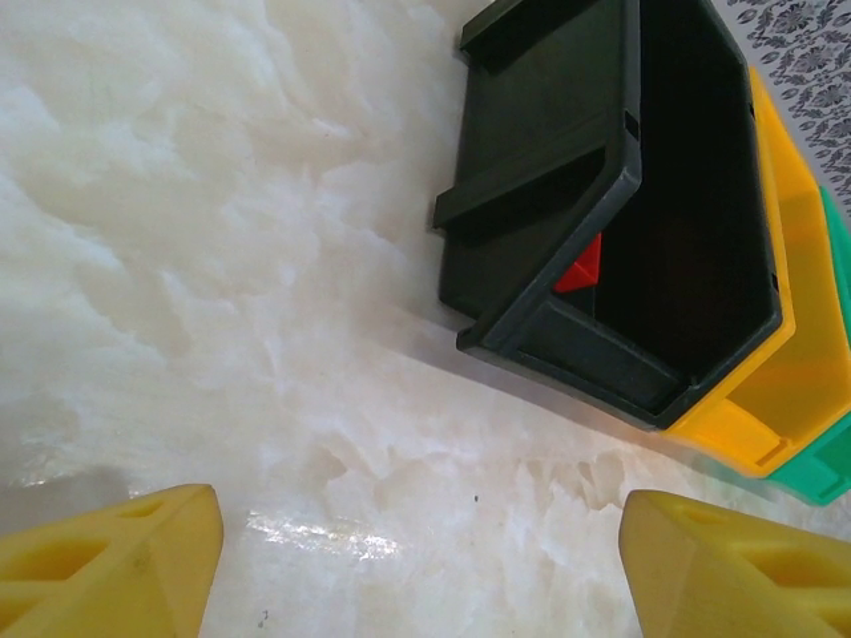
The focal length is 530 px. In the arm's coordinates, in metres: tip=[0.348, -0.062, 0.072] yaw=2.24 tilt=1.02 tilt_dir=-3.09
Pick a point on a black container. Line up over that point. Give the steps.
Black container: at (609, 125)
Spot straight below the gripper: (266, 506)
Error right in the picture: about 0.050 m
Error up in the picture: about 0.098 m
Picture right, in the arm's axes = (cos(yaw), sin(yaw)) = (cos(2.24), sin(2.24)) = (-0.620, 0.784)
Picture up, in the arm's axes = (-sin(yaw), cos(yaw)) = (-0.784, -0.620)
Move = error right * picture right + error up * picture up = 0.050 * (-0.620, 0.784) + 0.098 * (-0.784, -0.620) = (-0.108, -0.022) m
New position = tip + move = (0.348, -0.062) + (-0.108, -0.022) = (0.240, -0.084) m
Distance to move = sqrt((-0.108)^2 + (-0.022)^2) = 0.110 m
Lined up before the move (within 0.02 m)? 0.110 >= 0.02, so no
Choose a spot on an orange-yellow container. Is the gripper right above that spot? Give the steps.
Orange-yellow container: at (769, 408)
Spot straight below the gripper: (266, 506)
Error right in the picture: about 0.278 m
Error up in the picture: about 0.050 m
Picture right, in the arm's axes = (cos(yaw), sin(yaw)) = (cos(2.24), sin(2.24)) = (-0.620, 0.784)
Picture up, in the arm's axes = (-sin(yaw), cos(yaw)) = (-0.784, -0.620)
Move = error right * picture right + error up * picture up = 0.278 * (-0.620, 0.784) + 0.050 * (-0.784, -0.620) = (-0.212, 0.187) m
New position = tip + move = (0.348, -0.062) + (-0.212, 0.187) = (0.136, 0.125) m
Distance to move = sqrt((-0.212)^2 + 0.187^2) = 0.283 m
Lined up (within 0.02 m)? 0.283 >= 0.02, so no
